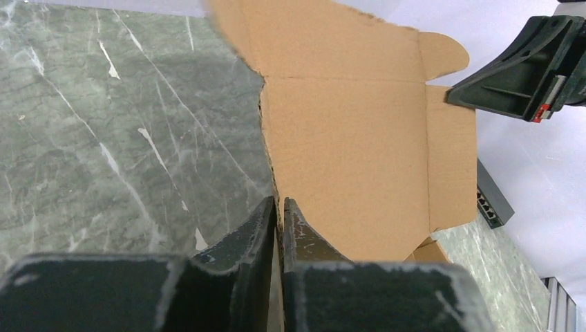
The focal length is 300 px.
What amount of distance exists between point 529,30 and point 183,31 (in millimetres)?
401

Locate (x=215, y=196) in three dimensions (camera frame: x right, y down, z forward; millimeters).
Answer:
(-76, 29, 296)

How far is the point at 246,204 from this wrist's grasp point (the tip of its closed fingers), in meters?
0.169

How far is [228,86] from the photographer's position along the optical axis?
0.381 metres

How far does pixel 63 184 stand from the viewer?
0.754ft

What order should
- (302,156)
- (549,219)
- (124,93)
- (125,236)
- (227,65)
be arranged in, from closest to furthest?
(302,156) → (125,236) → (124,93) → (227,65) → (549,219)

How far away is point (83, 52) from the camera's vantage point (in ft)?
0.958

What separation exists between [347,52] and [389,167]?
111 millimetres

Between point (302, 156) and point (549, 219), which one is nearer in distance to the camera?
point (302, 156)

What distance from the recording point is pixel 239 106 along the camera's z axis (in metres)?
0.375

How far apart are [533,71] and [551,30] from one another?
0.039 meters

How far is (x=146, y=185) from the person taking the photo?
0.869 feet

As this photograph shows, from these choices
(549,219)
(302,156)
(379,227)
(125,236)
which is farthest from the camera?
(549,219)

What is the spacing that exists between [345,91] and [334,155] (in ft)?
0.181

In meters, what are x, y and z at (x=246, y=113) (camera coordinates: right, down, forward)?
(-0.058, -0.069, 0.376)

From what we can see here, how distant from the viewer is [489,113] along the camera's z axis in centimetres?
65.3

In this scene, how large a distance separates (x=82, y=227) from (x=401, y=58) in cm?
32.5

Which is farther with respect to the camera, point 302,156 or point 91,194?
point 91,194

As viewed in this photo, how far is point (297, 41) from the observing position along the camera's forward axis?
20.4 centimetres

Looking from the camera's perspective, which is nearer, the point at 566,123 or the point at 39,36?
the point at 39,36

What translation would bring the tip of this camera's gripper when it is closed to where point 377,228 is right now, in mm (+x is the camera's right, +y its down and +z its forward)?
(81, 36, 113)

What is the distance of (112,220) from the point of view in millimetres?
237

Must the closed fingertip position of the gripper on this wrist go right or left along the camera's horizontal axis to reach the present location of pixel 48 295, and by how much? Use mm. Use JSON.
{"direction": "left", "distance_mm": 20}

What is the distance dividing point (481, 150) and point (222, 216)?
648 millimetres

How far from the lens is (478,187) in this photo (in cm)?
61.0

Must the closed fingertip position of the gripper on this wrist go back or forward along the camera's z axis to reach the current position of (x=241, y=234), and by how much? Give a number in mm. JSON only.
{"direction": "back", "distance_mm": 54}

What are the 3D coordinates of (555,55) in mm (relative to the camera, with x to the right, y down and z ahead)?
(258, -110, 290)
